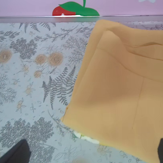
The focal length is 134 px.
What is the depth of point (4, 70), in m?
0.353
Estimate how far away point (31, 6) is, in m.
0.402
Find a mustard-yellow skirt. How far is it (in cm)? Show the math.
Pixel: (132, 89)
Edges: (137, 157), (146, 30)
Span in pixels = sqrt((146 - 137)^2 + (157 - 30)^2) = 127 px
True span: about 23.1 cm
Distance = focal length * true span / span in pixels = 134 * 23.1 / 127 = 24.4 cm
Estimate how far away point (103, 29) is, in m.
0.298
